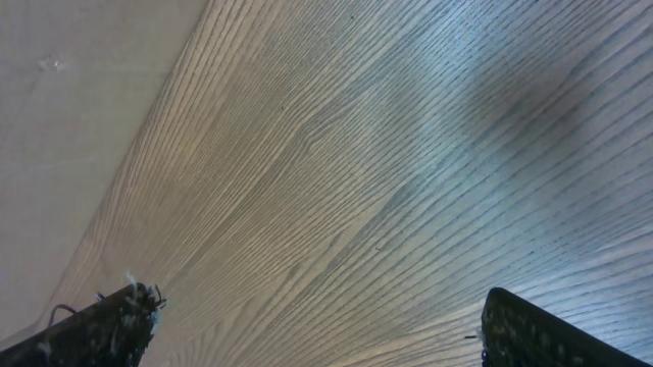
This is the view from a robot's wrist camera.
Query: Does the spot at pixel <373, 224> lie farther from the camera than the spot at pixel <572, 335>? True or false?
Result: True
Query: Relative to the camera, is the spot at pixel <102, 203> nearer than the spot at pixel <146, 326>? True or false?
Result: False
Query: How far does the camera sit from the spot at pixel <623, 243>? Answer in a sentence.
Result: Relative to the camera, the spot at pixel <623, 243> sits at a depth of 23.0 cm.
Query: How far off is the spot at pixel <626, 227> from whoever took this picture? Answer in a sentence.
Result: The estimated depth of the spot at pixel <626, 227> from the camera is 22.6 cm.
